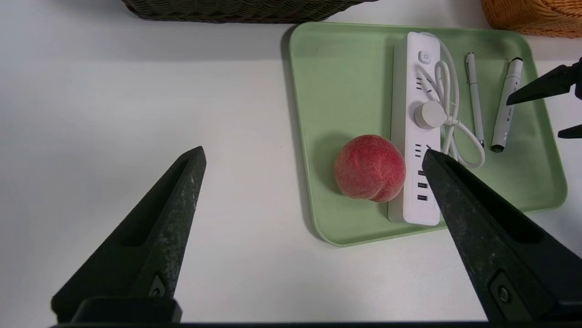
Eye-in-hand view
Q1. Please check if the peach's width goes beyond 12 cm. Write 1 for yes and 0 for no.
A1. 0

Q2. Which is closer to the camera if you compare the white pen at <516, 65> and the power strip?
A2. The power strip.

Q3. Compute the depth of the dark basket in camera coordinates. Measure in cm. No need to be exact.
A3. 32 cm.

